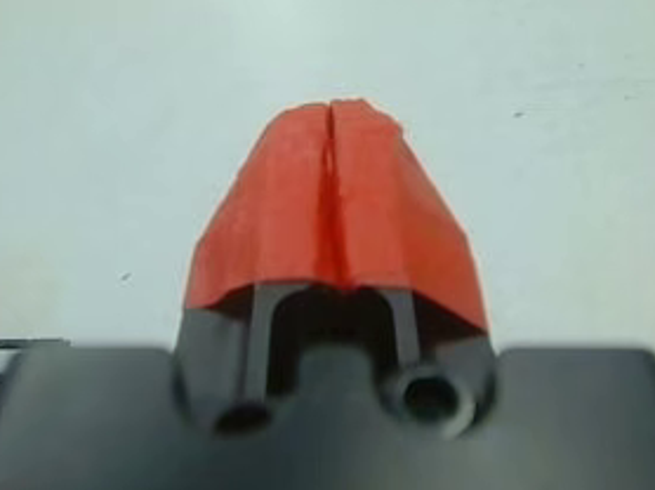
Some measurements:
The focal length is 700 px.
Question: what depth is the surface at [601, 69] at
Answer: 0.267 meters.

Question: Check if the surface at [557, 201] is closer to camera than the surface at [123, 88]. (Y/N)
Answer: Y.

Question: the camera and the surface at [93, 295] less than 0.1 meters apart? (Y/N)
Answer: N.

Question: what depth is the surface at [382, 17] at
Answer: 0.344 meters.

Question: What's the distance to the surface at [644, 253] from the camera position?
Answer: 0.196 meters.

